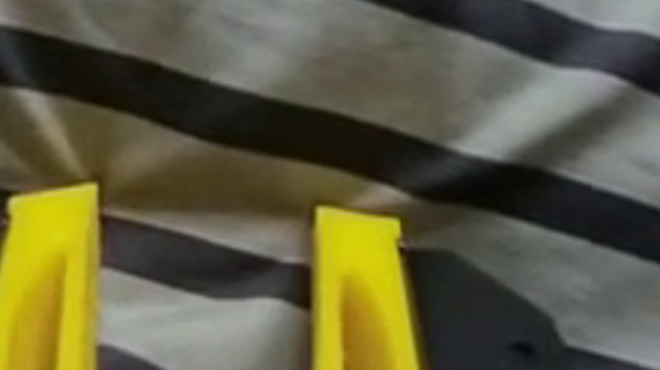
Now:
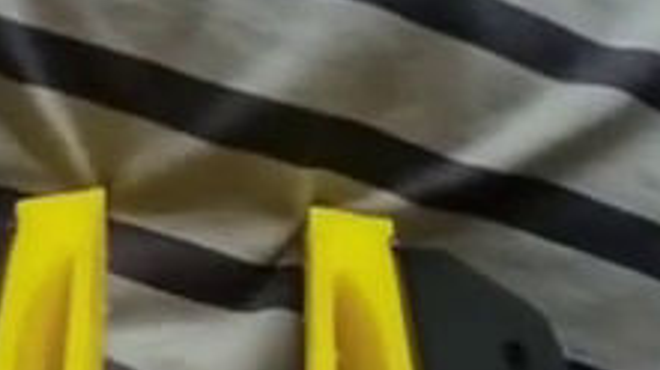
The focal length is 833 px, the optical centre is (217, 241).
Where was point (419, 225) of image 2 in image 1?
[418, 220]
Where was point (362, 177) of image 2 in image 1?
[356, 170]
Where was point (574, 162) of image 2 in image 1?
[569, 149]
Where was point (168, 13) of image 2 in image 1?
[154, 9]
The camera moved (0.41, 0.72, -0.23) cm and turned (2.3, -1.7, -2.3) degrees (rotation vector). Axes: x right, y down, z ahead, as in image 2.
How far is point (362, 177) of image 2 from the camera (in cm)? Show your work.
In image 1: (356, 170)
Lens distortion: small
With the camera's turn undone = (356, 170) rotated by (-2.3, 1.7, 2.3) degrees = (383, 209)
Parallax in y = 209 − 177 = 32 px
Pixels from centre = 209 − 241 = -32 px
Depth = (focal length × move down − pixels from centre × move ahead) ÷ parallax = (833 × 0.72 − (-32) × (-0.23)) ÷ 32 = (599.76 − 7.36) ÷ 32 = 592.4 ÷ 32 = 18.5 cm
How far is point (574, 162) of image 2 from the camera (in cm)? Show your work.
In image 1: (569, 149)
Lens distortion: too large to triangulate
Depth by eye ≈ 18.3 cm
